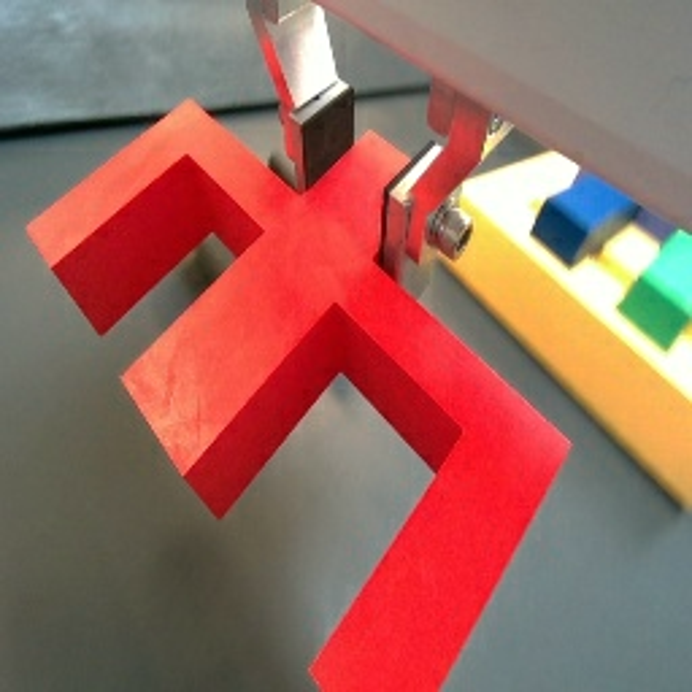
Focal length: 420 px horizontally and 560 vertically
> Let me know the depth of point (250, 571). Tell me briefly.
Roughly 0.195 m.
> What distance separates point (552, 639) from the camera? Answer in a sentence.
Its depth is about 0.210 m.
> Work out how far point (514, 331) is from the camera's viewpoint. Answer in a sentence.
The depth is 0.340 m.
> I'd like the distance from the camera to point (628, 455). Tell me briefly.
Roughly 0.298 m.
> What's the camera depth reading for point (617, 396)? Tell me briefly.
About 0.293 m from the camera.
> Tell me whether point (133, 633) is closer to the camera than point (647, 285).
Yes
